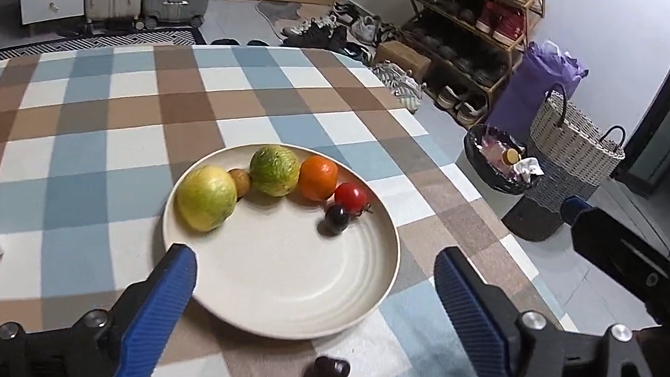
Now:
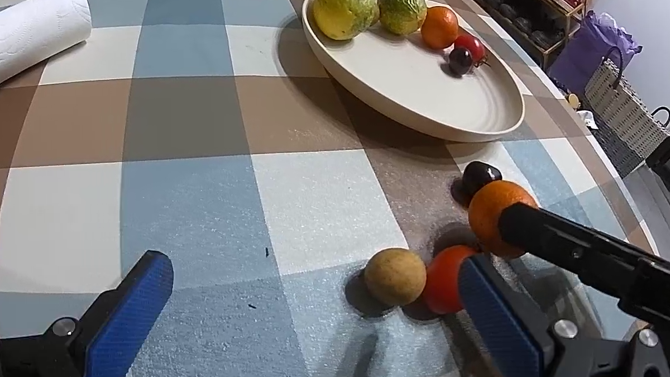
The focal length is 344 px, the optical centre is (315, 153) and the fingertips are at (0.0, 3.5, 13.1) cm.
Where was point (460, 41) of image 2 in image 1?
[340, 192]
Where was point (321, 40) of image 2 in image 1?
[188, 236]
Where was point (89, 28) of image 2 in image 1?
[1, 248]
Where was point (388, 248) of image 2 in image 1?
out of view
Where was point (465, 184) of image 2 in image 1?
[314, 375]
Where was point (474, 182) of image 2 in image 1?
[321, 376]
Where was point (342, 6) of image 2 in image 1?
[201, 202]
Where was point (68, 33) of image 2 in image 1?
out of view
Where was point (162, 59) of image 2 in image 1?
[61, 276]
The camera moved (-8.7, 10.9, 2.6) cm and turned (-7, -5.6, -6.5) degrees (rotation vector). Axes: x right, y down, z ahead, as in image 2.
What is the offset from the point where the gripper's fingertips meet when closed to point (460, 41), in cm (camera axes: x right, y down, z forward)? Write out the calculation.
Same point in image 1: (340, 192)
Lens distortion: too large to triangulate
Depth by eye ≈ 29.1 cm
Right of the camera ≈ 13.7 cm
Down from the camera ≈ -10.5 cm
Offset = (right, down, depth) − fingertips = (13.7, -10.5, 29.1) − (0.0, 3.5, 13.1) = (13.7, -14.0, 16.0) cm
Is that point where the fingertips would close? no
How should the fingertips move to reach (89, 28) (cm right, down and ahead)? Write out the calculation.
Same point in image 1: (1, 248)
Lens distortion: too large to triangulate
Depth by eye ≈ 18.2 cm
Right of the camera ≈ -15.1 cm
Down from the camera ≈ -8.3 cm
Offset = (right, down, depth) − fingertips = (-15.1, -8.3, 18.2) − (0.0, 3.5, 13.1) = (-15.1, -11.8, 5.1) cm
Is that point where the fingertips would close? no
